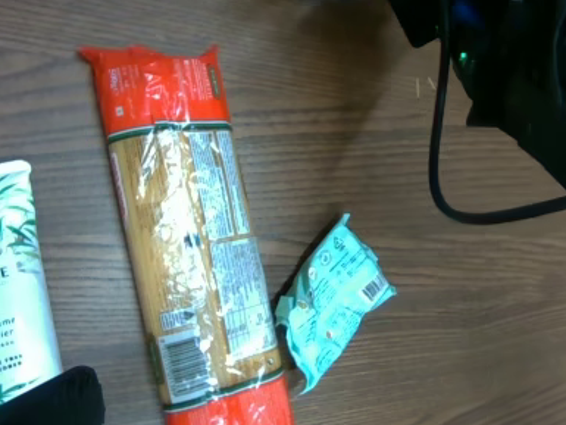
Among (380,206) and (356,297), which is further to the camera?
(380,206)

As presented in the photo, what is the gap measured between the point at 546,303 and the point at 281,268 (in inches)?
12.33

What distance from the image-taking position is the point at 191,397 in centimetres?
31.7

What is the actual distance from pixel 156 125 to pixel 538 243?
0.412 m

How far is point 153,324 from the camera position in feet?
1.060

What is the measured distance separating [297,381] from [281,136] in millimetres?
198

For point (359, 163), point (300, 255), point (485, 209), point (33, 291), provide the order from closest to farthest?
point (33, 291) → point (300, 255) → point (359, 163) → point (485, 209)

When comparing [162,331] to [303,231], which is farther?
[303,231]

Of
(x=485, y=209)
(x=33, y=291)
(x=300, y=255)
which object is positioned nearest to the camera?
(x=33, y=291)

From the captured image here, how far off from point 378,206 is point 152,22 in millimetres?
233

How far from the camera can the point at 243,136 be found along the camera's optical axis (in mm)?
386

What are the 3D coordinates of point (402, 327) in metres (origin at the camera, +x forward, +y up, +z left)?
(0.417, -0.103, -0.107)

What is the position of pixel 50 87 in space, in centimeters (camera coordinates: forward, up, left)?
(34.0, 8.3, 15.2)

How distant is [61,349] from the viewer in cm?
32.0

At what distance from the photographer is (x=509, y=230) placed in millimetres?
482

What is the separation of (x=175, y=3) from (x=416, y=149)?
0.241 m

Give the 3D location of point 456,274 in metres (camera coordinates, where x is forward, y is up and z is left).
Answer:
(0.448, -0.060, -0.169)

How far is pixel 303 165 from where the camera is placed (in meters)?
0.402

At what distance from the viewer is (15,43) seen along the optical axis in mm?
336

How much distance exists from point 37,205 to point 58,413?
0.271 m

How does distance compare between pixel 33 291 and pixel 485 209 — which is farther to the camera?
pixel 485 209

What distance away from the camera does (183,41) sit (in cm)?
37.8

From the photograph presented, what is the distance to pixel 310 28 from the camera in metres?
0.422
